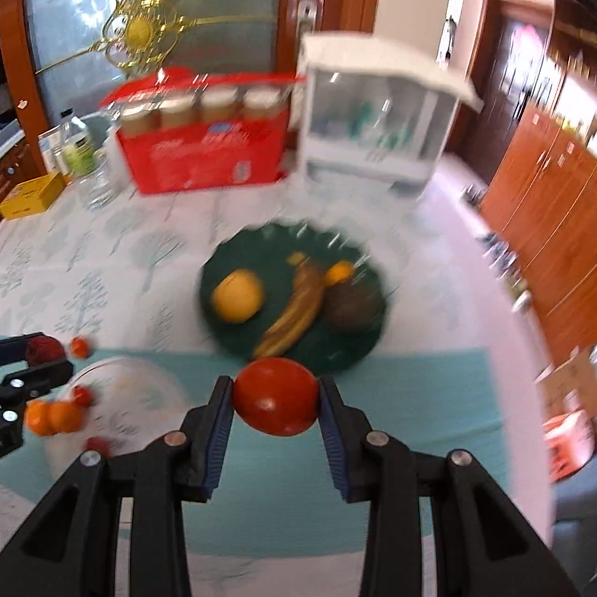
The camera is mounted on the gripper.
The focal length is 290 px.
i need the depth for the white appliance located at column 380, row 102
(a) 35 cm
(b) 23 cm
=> (a)
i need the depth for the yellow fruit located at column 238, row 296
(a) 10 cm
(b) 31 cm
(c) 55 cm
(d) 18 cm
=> (b)
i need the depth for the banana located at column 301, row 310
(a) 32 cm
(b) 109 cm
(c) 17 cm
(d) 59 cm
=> (a)
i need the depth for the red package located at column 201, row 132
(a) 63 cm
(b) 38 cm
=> (b)
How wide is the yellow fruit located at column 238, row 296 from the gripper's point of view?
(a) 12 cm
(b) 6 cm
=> (b)
